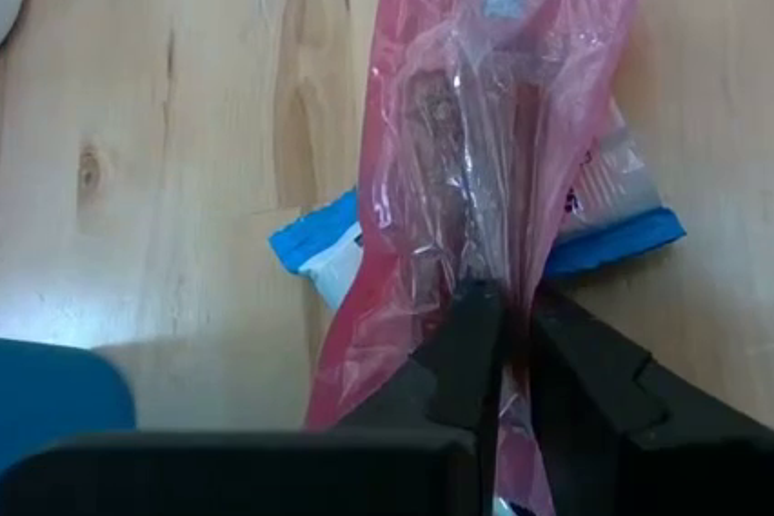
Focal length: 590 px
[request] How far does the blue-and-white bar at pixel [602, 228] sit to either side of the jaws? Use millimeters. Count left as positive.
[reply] -16
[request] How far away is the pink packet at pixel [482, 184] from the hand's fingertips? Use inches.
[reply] 1.0
